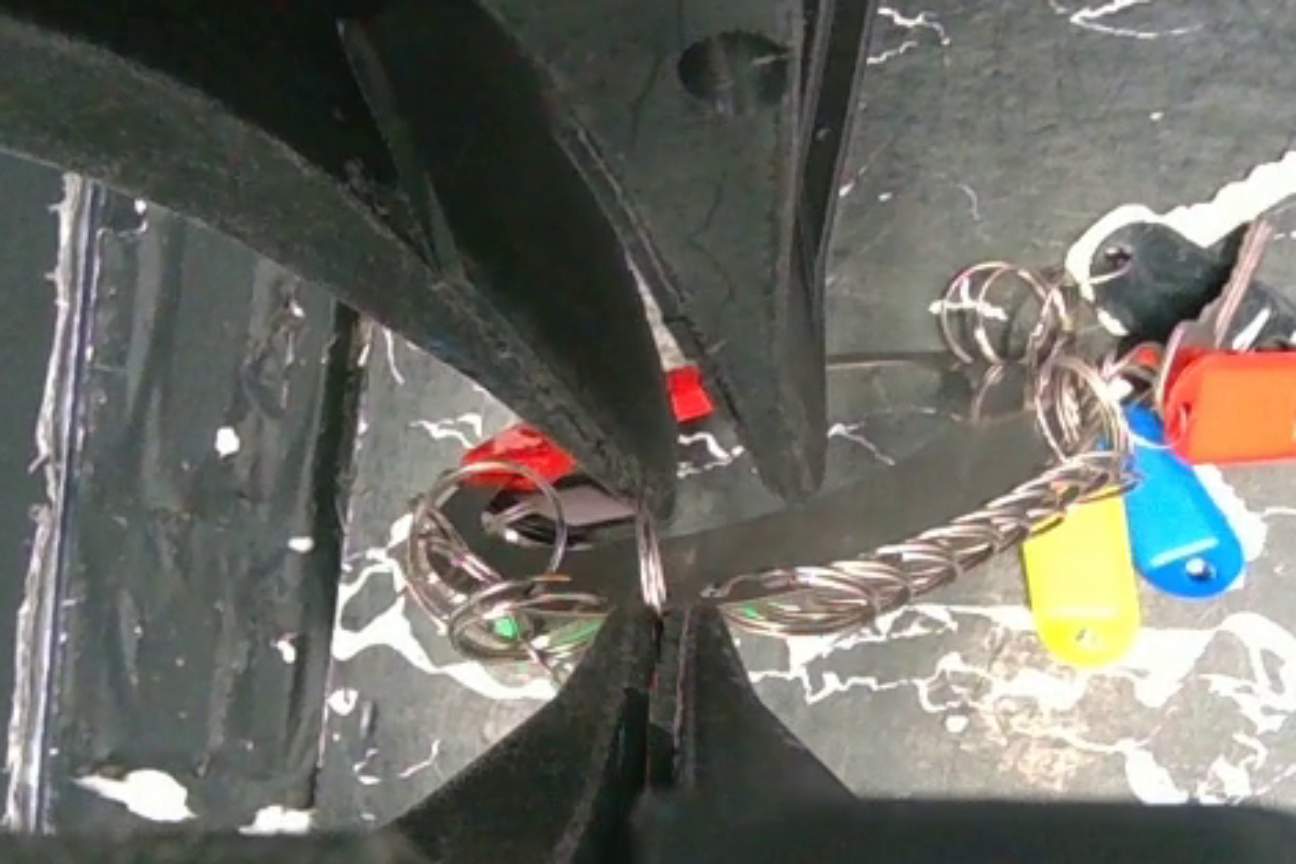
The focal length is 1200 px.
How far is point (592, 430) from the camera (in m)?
0.134
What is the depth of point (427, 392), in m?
0.272
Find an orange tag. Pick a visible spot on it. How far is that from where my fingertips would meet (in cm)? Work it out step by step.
Where the fingertips would meet: pixel (662, 630), depth ≈ 14.9 cm
Orange tag: pixel (1253, 405), depth ≈ 23.0 cm
Ahead = object depth - fingertip depth = 23.0 - 14.9 = 8.1 cm
Right of the fingertips ≈ 11.0 cm
Down from the fingertips ≈ -3.4 cm
Total distance = √(ahead² + right² + down²) = √(8.1² + 11.0² + (-3.4)²) = 14.1 cm
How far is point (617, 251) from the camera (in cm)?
15.0
